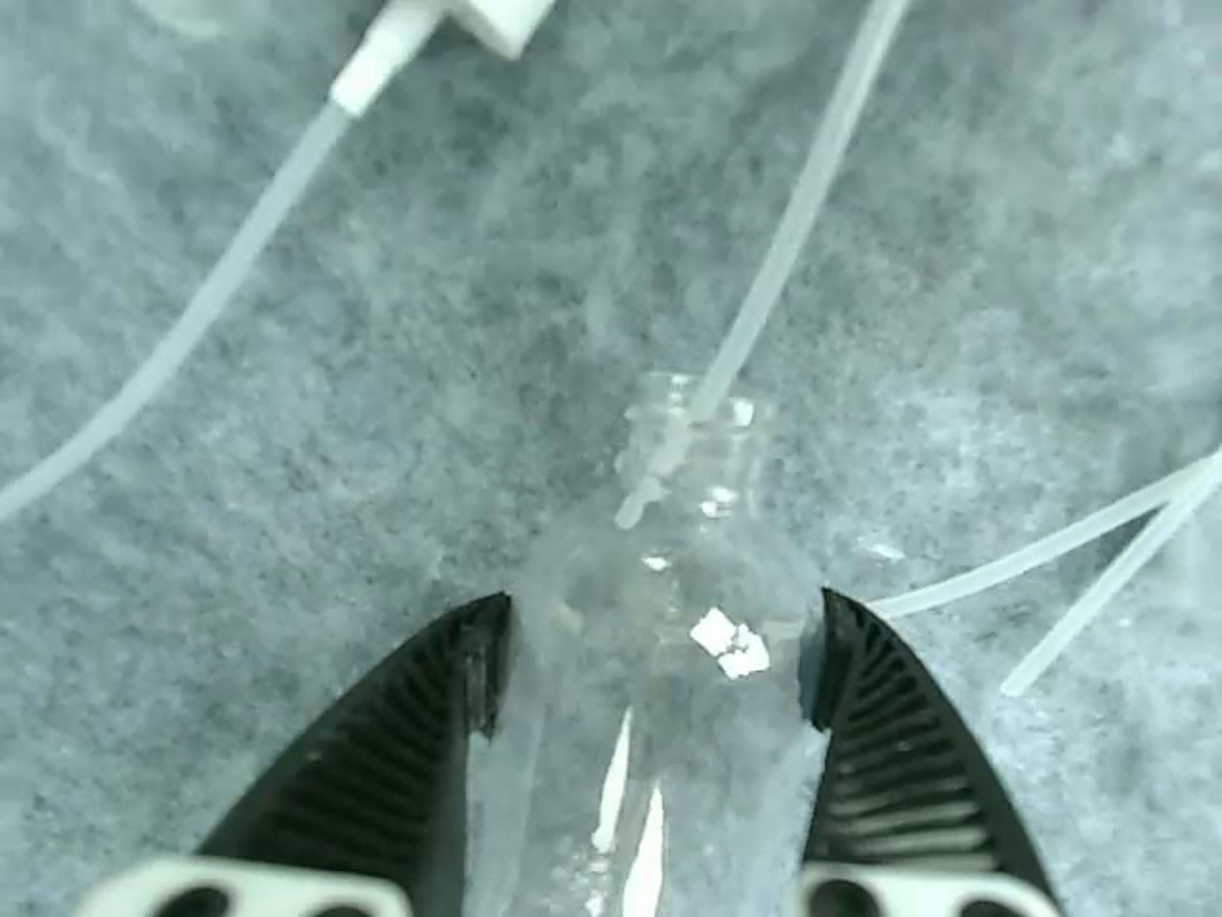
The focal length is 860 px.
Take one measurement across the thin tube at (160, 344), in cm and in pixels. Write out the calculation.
Real size ≈ 7.5 cm
Opposite edges: (20, 511), (351, 120)
Size in the image = sqrt((351 - 20)^2 + (511 - 120)^2) = 512 px
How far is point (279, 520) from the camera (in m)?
0.128
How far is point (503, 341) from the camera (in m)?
0.122
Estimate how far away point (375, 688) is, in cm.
9.9
